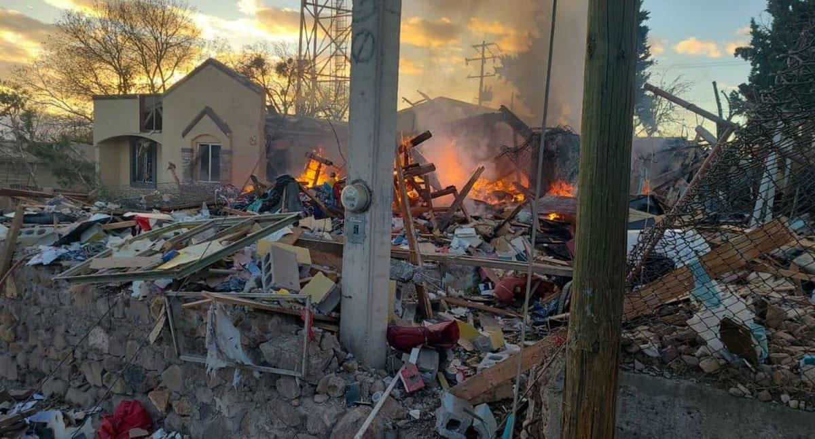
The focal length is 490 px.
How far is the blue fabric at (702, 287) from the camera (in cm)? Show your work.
Edges: (687, 264), (719, 307)
Physical size ≈ 32.2 cm
Size in pixels = √((719 − 687)² + (307 − 264)²) = 54 px
Distance from the camera = focal length × physical size / size in pixels = 490 × 32.2 / 54 = 292.2 cm
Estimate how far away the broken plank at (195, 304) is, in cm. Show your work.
Edges: (182, 304), (211, 303)
Physical size ≈ 26.0 cm
Size in pixels = √((211 − 182)² + (304 − 303)²) = 29 px
Distance from the camera = focal length × physical size / size in pixels = 490 × 26.0 / 29 = 439.3 cm
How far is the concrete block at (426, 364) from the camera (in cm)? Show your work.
Edges: (431, 347), (424, 384)
Physical size ≈ 35.9 cm
Size in pixels = √((431 − 424)² + (384 − 347)²) = 38 px
Distance from the camera = focal length × physical size / size in pixels = 490 × 35.9 / 38 = 462.9 cm
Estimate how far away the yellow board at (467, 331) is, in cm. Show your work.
Edges: (456, 319), (481, 335)
Physical size ≈ 33.2 cm
Size in pixels = √((481 − 456)² + (335 − 319)²) = 30 px
Distance from the camera = focal length × physical size / size in pixels = 490 × 33.2 / 30 = 542.3 cm
